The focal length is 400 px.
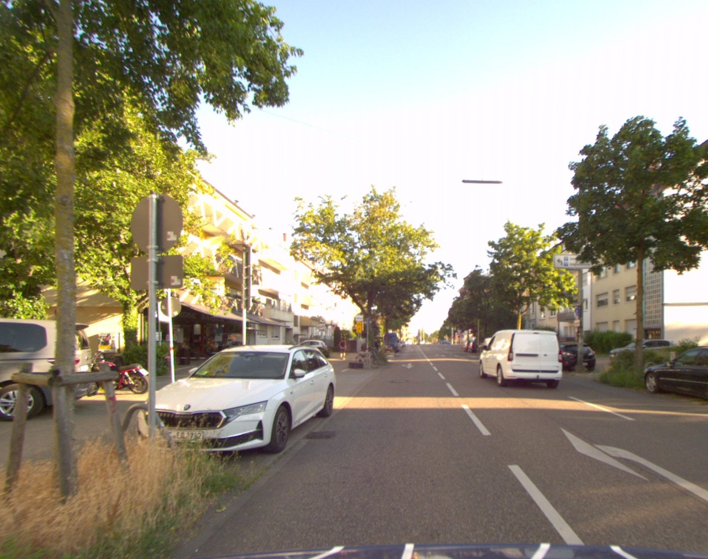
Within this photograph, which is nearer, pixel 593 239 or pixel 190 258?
pixel 593 239

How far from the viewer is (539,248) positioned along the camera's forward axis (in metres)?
27.2

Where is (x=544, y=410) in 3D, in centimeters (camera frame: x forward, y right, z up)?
(810, 426, -286)

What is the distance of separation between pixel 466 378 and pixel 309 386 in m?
9.66

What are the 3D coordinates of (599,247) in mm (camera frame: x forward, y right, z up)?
(13730, 8903, 1183)

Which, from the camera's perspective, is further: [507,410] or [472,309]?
[472,309]

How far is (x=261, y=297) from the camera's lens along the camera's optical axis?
1383 inches

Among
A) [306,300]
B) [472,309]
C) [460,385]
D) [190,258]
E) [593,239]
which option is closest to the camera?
[460,385]

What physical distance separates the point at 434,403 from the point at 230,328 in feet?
92.5

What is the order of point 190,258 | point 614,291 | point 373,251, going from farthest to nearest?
point 614,291 → point 373,251 → point 190,258

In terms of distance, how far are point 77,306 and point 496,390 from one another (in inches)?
842

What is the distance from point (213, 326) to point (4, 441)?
33.0 metres

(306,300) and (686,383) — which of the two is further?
(306,300)

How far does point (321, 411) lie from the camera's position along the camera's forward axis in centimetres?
755

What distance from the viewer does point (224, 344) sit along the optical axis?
31558mm

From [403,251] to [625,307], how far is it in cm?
2027

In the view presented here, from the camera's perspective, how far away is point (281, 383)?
609 cm

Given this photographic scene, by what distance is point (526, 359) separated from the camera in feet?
33.6

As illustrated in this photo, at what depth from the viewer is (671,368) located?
31.1ft

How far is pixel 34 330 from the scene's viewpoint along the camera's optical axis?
3343mm

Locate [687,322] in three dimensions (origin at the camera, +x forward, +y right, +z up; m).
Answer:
(25.46, 23.85, -2.82)

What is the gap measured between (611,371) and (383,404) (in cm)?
924

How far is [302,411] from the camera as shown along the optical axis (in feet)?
20.9
